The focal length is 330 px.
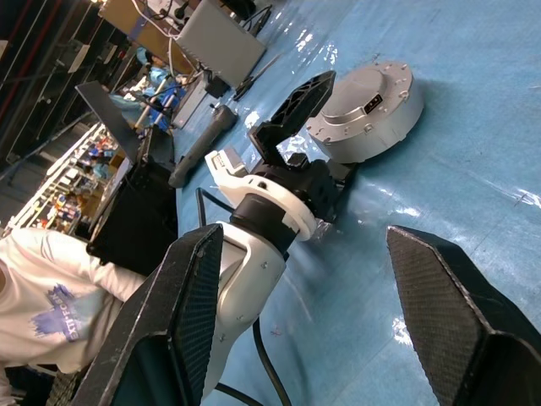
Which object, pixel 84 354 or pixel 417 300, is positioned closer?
pixel 417 300

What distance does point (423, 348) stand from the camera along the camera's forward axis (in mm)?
83

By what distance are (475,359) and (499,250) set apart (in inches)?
5.48

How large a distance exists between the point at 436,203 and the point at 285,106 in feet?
0.402

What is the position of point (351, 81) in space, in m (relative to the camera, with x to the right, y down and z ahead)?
(0.072, -0.103, 0.279)

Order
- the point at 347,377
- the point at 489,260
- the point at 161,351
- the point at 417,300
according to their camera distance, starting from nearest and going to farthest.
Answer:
the point at 161,351, the point at 417,300, the point at 489,260, the point at 347,377

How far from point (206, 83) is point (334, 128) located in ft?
2.181

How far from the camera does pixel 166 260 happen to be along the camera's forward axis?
0.076 m

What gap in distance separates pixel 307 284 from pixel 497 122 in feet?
0.580

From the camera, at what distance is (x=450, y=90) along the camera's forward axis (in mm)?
259

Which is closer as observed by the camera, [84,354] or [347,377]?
[347,377]

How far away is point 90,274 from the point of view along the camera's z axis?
0.978 m

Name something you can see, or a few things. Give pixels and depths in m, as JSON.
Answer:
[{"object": "lid", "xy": [359, 89], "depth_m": 0.265}, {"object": "motor housing", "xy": [368, 105], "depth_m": 0.250}]

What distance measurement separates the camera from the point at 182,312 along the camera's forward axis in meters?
0.064

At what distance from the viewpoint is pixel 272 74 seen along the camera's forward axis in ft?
2.096

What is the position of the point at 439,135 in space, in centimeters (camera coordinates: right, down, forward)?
(12.9, -5.1, 24.5)

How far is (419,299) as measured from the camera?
3.33 inches

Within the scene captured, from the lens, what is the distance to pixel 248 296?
0.207 meters
